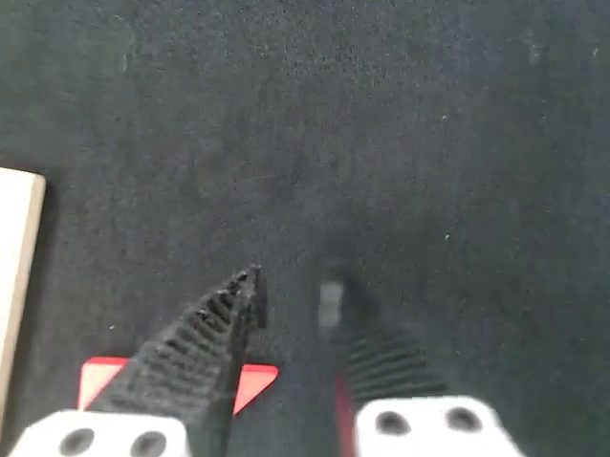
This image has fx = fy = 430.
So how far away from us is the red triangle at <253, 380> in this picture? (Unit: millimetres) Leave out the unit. 162
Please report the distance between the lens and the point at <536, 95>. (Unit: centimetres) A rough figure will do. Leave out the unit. 18
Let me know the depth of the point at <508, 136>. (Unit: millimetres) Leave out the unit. 181
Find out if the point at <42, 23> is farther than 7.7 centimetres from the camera Yes
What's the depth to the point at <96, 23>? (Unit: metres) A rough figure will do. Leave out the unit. 0.16
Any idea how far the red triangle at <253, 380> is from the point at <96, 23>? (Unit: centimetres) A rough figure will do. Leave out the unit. 15
